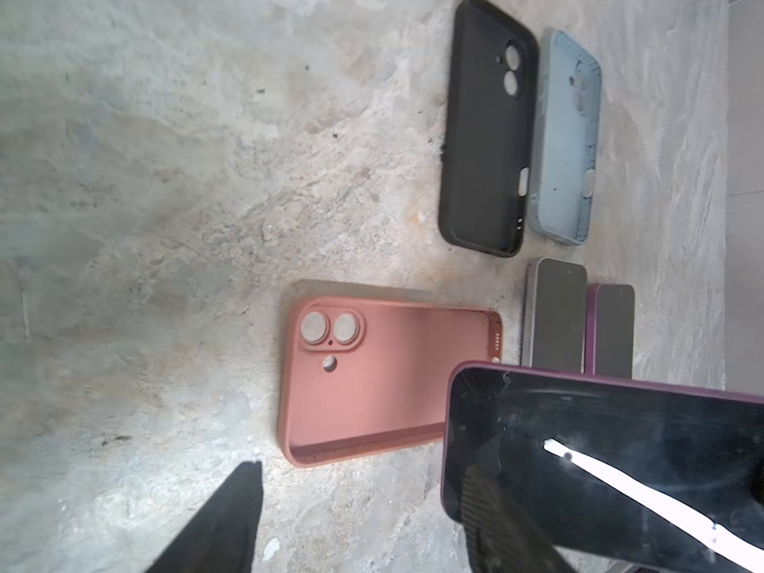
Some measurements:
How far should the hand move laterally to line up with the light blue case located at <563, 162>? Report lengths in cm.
Right: 16.8 cm.
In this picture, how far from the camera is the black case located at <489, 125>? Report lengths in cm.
24.0 cm.
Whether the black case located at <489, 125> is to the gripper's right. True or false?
True.
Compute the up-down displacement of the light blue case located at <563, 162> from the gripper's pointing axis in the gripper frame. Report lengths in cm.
Up: 3.4 cm.
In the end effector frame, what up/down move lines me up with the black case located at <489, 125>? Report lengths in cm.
Up: 6.5 cm.
